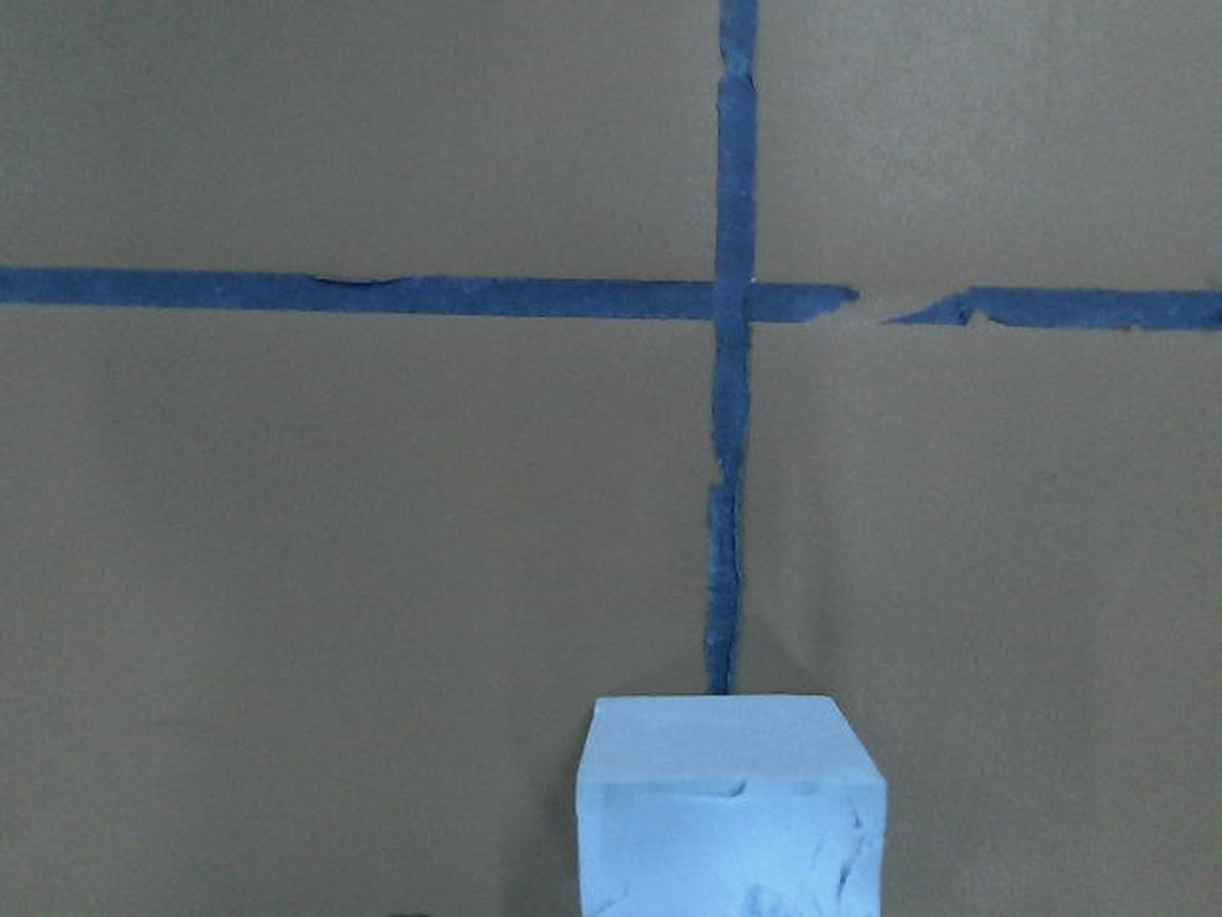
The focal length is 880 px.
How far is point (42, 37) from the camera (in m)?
0.236
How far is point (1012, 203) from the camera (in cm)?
22.5
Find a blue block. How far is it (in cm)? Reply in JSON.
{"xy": [728, 807], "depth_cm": 16.6}
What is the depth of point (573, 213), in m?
0.230
